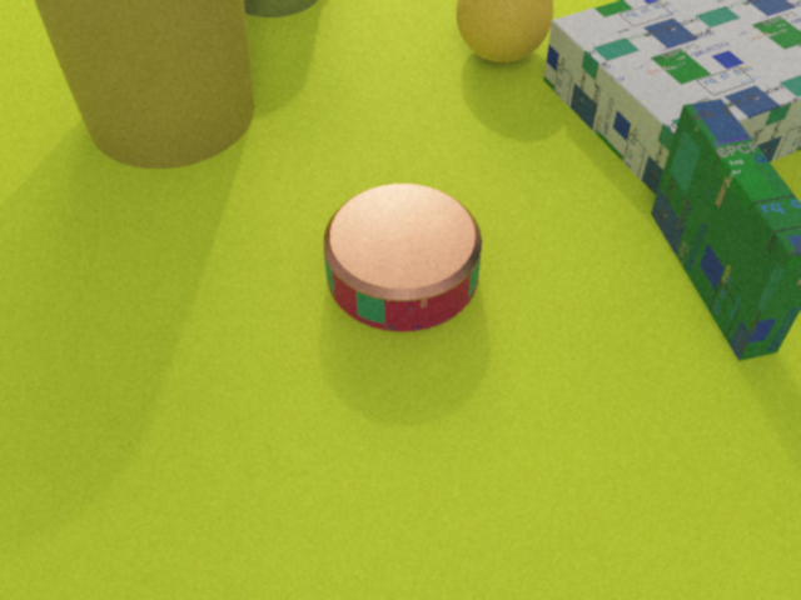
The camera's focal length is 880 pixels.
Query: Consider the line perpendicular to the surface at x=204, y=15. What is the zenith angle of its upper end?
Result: 89°
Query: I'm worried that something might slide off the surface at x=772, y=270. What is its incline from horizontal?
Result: 90°
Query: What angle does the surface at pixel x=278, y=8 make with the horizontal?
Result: 84°
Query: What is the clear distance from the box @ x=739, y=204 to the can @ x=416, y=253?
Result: 112 mm
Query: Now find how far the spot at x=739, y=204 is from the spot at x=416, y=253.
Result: 161 mm
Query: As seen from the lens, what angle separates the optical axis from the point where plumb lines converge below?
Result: 40°
